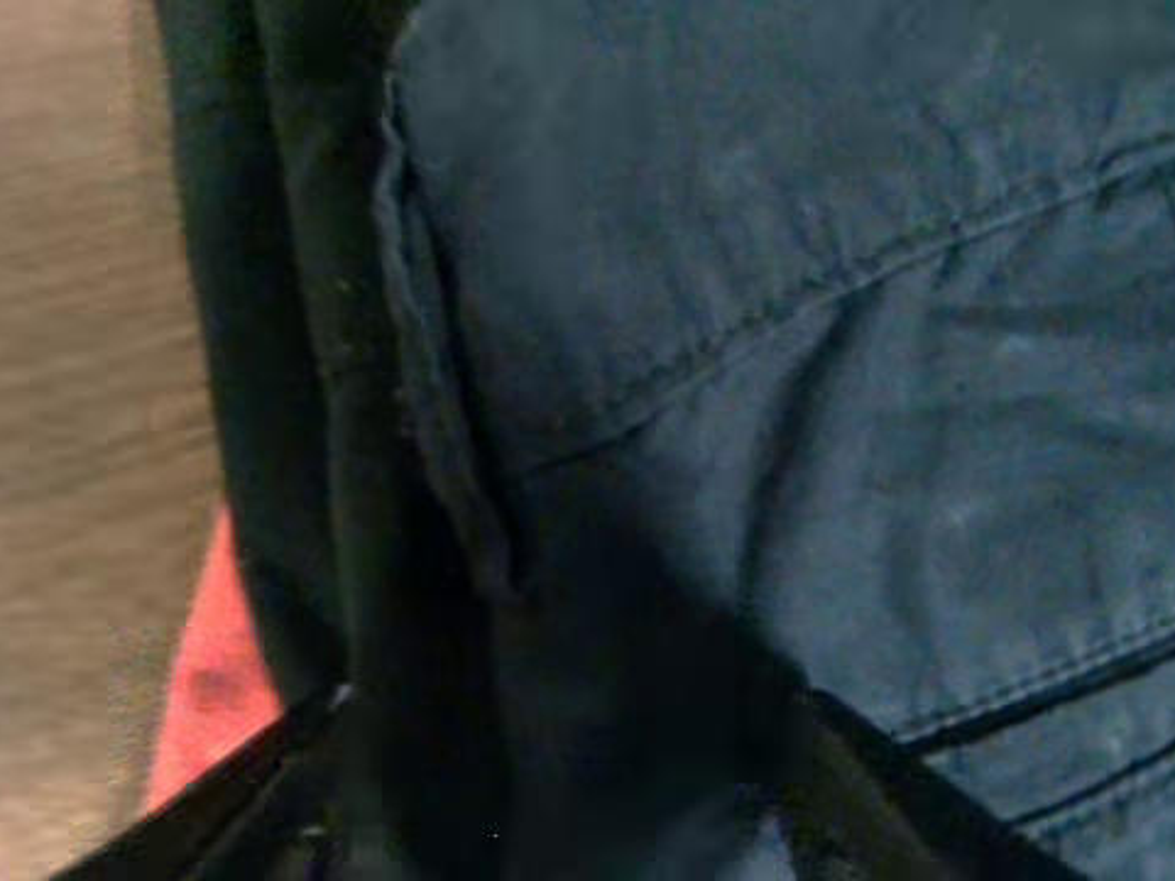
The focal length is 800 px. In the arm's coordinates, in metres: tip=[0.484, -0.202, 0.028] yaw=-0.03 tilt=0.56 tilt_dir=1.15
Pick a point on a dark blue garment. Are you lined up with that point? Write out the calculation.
Dark blue garment: at (899, 368)
Going straight down, the gripper lands at: (568, 728)
Error right in the image ≈ 0.039 m
Error up in the image ≈ 0.044 m
Image right, in the arm's axes = (cos(yaw), sin(yaw)) = (cos(-0.03), sin(-0.03)) = (1.000, -0.030)
Image up, in the arm's axes = (-sin(yaw), cos(yaw)) = (0.030, 1.000)
Move = error right × image right + error up × image up = 0.039 × (1.000, -0.030) + 0.044 × (0.030, 1.000) = (0.040, 0.043) m
Goal = tip + move = (0.484, -0.202) + (0.040, 0.043) = (0.524, -0.159) m
Length of the move = √(0.040² + 0.043²) = 0.059 m
Lined up (within 0.02 m)? 0.059 ≥ 0.02, so no
